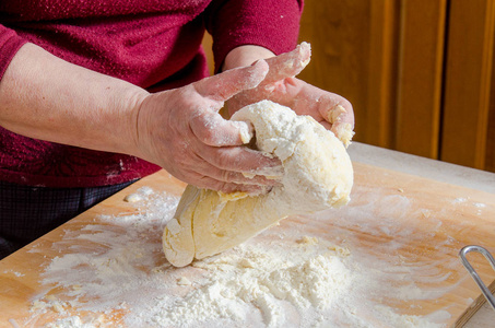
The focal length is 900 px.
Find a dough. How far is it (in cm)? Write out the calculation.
Position in the image: (259, 212)
Edges: (165, 254), (336, 138)
Span in the image = √((336 - 165)² + (254 - 138)²) = 207 px
Actual span ≈ 24.0 cm
Depth = focal length × actual span / span in the image = 900 × 24.0 / 207 = 104.3 cm
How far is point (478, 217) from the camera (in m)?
1.234
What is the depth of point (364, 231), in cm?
121.2
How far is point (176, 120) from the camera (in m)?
1.016
